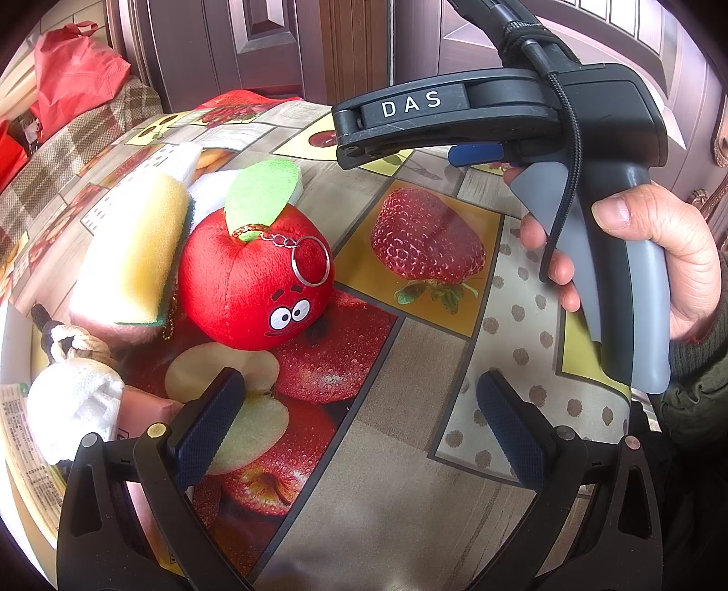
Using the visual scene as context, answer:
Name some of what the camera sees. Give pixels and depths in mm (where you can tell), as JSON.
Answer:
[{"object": "yellow sponge", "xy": [137, 255], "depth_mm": 75}, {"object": "red plush apple", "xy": [255, 282], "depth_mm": 90}, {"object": "table", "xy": [410, 455], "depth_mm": 96}, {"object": "metal key ring", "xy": [312, 262]}, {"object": "white mesh pouch", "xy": [73, 409]}, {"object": "green felt leaf", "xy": [262, 191], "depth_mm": 99}]

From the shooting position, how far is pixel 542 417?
0.229 ft

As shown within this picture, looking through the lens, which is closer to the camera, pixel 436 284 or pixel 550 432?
pixel 550 432

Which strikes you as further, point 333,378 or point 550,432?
point 333,378

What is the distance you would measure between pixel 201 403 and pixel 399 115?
0.387 feet

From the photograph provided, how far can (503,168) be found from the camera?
0.665 ft

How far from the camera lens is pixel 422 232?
161 millimetres

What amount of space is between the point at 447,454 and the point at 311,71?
699mm

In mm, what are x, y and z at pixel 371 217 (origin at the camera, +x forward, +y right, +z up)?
(168, 7, 49)

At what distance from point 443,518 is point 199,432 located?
93 millimetres

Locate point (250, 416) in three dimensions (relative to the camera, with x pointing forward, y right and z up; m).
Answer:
(0.104, -0.046, -0.050)

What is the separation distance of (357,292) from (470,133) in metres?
0.089

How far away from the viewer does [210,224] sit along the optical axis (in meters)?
0.096

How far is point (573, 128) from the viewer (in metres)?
0.056

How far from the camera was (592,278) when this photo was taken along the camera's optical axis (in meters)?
0.091

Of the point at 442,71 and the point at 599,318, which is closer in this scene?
the point at 599,318

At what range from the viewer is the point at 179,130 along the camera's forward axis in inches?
11.98

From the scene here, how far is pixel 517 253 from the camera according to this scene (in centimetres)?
15.0
